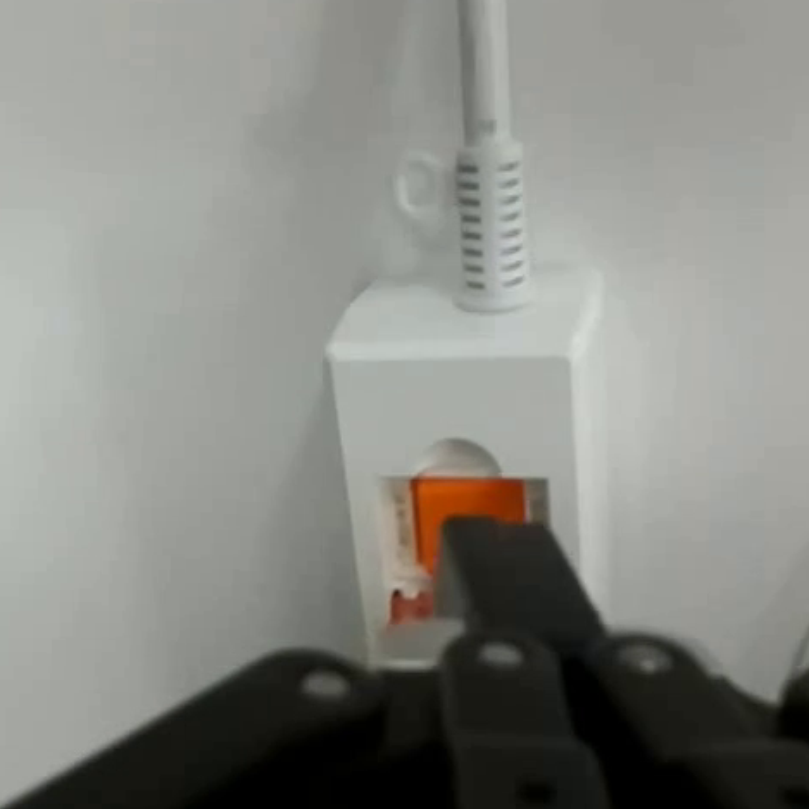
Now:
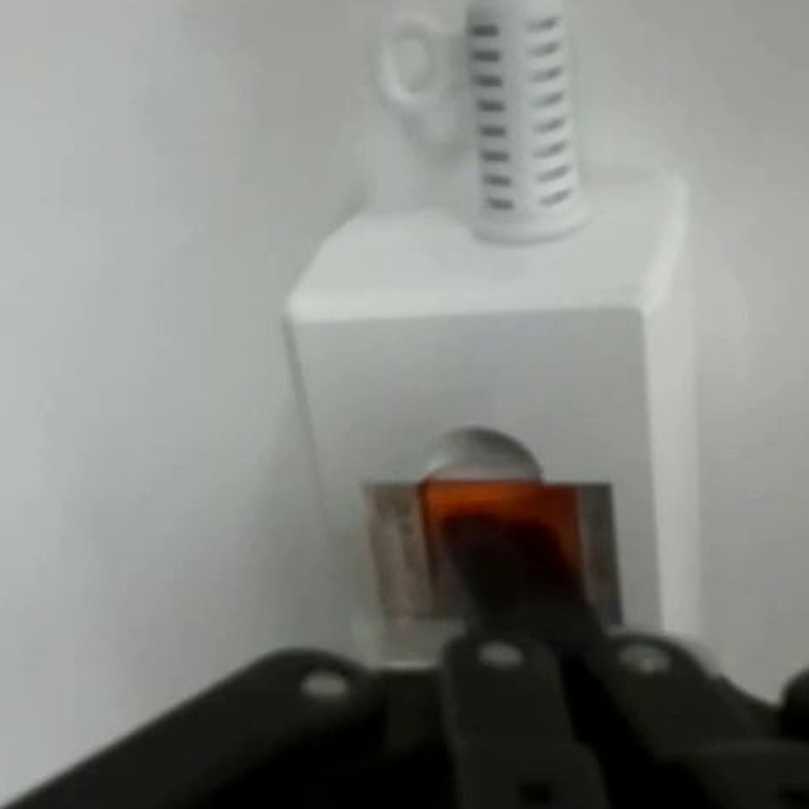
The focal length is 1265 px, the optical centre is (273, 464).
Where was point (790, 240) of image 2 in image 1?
[674, 317]
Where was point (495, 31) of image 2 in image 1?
[476, 170]
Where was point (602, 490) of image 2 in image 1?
[541, 484]
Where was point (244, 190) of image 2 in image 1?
[283, 267]
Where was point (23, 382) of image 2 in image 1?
[98, 407]
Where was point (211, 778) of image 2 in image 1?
on the gripper
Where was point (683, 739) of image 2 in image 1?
on the gripper
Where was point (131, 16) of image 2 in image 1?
[209, 140]
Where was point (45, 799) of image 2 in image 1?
on the gripper
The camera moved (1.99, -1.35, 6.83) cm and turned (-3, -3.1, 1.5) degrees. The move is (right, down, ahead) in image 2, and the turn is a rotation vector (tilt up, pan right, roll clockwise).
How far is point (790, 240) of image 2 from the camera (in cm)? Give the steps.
In image 1: (674, 317)
Lens distortion: small
With the camera's turn undone = (674, 317) rotated by (3, 3.1, -1.5) degrees = (749, 234)
Shift in x = 749 - 790 = -41 px
Pixels from centre = 749 - 273 = 476 px
Depth = (focal length × move right - pixels from centre × move ahead) / shift = (1265 × 1.99 - 476 × 6.83) / (-41) = (2517.35 - 3251.08) / (-41) = -733.73 / (-41) = 17.9 cm
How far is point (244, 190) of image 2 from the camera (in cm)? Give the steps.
In image 1: (283, 267)
Lens distortion: small
With the camera's turn undone = (283, 267) rotated by (3, 3.1, -1.5) degrees = (346, 197)
Shift in x = 346 - 244 = 102 px
Pixels from centre = 346 - 273 = 73 px
Depth = (focal length × move right - pixels from centre × move ahead) / shift = (1265 × 1.99 - 73 × 6.83) / 102 = (2517.35 - 498.59) / 102 = 2018.76 / 102 = 19.8 cm
